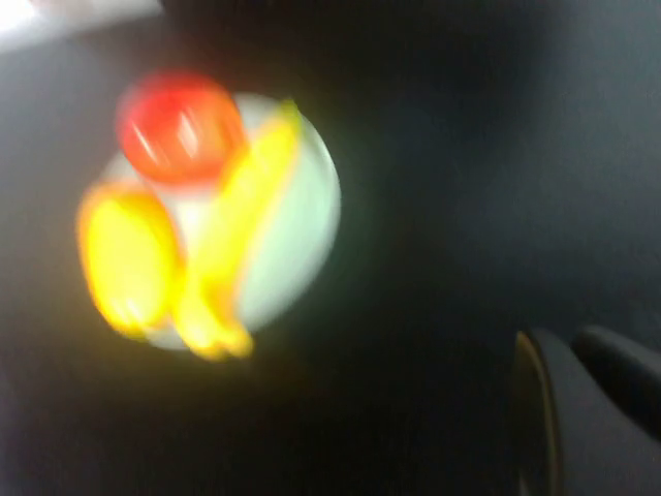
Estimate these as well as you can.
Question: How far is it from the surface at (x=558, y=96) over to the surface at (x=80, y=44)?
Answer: 18.1 inches

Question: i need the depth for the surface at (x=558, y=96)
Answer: 16.2 inches

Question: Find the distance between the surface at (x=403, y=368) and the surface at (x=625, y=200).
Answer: 6.3 inches

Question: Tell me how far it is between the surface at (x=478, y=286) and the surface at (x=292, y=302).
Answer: 4.6 inches

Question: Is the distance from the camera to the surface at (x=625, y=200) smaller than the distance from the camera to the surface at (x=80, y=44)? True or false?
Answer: true

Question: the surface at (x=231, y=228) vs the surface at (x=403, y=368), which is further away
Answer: the surface at (x=231, y=228)

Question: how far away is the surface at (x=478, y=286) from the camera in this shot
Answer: 14.4 inches

